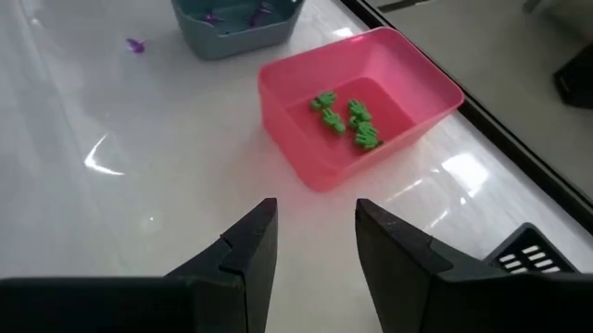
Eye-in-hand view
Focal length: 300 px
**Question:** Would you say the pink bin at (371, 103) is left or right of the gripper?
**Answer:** Right.

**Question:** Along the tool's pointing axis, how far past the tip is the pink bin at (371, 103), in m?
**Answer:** Roughly 0.277m.

